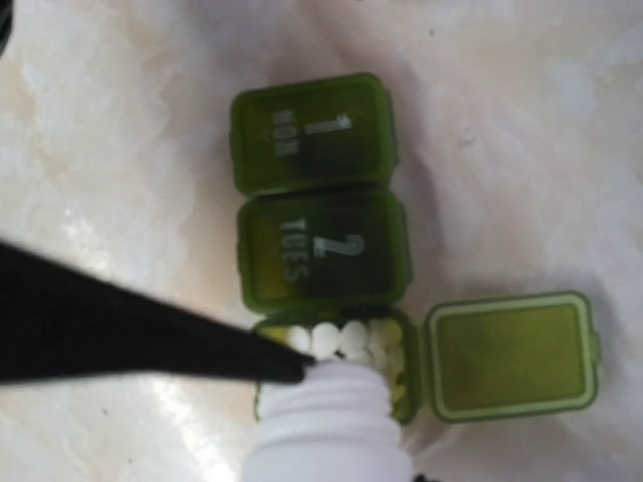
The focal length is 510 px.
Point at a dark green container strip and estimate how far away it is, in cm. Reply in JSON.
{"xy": [317, 135], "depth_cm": 12.5}
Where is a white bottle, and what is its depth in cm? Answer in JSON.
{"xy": [327, 429], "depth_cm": 8.5}
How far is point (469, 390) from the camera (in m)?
0.116
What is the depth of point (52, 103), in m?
0.168
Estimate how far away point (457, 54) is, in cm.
14.6
